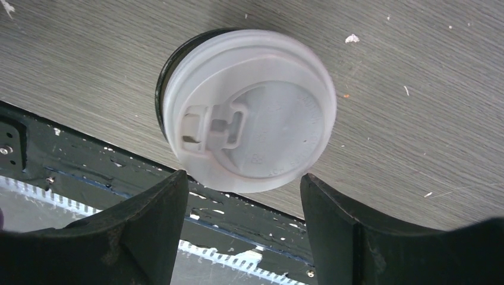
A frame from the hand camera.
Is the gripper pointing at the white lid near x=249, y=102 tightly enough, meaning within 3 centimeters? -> no
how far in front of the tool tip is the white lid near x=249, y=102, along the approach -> The white lid near x=249, y=102: 0.008 meters.
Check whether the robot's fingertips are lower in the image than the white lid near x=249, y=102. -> Yes.
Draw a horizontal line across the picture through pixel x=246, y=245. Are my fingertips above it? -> Yes.
